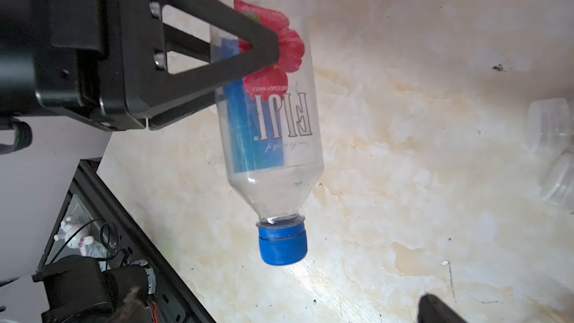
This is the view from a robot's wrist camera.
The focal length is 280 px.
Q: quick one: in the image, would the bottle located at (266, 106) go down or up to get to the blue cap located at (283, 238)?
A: down
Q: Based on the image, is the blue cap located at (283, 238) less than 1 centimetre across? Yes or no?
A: No.
